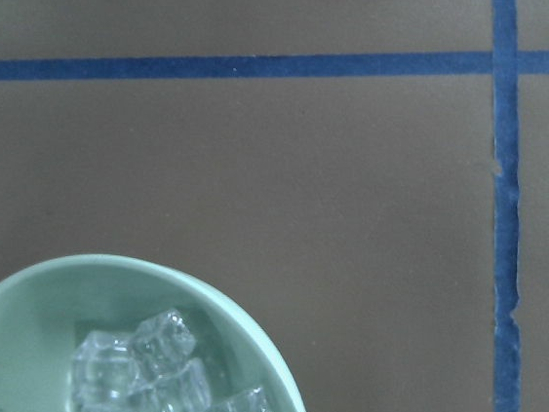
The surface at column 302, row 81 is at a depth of 7.8 in.
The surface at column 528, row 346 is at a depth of 7.1 in.
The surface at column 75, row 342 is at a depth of 7.5 in.
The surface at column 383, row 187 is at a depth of 7.5 in.
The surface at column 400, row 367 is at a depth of 7.3 in.
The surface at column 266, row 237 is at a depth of 7.7 in.
